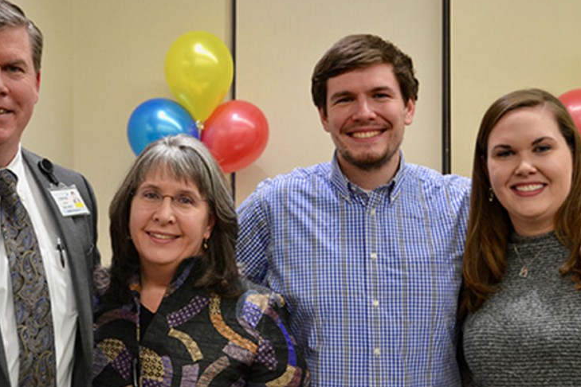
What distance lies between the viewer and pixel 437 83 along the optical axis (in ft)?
13.2

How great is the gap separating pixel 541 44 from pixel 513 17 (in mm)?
217

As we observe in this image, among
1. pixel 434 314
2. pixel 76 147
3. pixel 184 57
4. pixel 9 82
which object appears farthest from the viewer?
pixel 76 147

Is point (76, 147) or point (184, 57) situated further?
point (76, 147)

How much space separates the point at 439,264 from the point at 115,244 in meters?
0.94

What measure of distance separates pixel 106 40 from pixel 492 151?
9.83ft

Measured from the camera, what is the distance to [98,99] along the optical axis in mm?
4205

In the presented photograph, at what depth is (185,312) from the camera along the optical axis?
172cm

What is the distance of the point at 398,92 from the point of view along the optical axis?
209 centimetres

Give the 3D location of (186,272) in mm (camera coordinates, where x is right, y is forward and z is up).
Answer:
(-273, 1778, -209)

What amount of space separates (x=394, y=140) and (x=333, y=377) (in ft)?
2.37

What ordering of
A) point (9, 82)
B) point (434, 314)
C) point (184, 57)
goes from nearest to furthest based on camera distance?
1. point (9, 82)
2. point (434, 314)
3. point (184, 57)

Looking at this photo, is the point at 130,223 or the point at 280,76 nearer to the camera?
the point at 130,223

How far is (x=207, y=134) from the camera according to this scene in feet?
12.0

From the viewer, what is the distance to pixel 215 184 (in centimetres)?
183

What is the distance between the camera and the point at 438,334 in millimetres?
1967

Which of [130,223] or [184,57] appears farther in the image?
[184,57]

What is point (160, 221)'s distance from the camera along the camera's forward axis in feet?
5.70

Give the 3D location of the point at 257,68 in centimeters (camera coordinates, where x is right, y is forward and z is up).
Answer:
(-20, 412, 75)

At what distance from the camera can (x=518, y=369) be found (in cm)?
172

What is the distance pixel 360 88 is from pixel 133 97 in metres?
2.45

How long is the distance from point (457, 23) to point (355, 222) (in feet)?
7.46

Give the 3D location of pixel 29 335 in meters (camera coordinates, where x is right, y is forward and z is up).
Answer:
(-0.62, 1.59, -0.34)
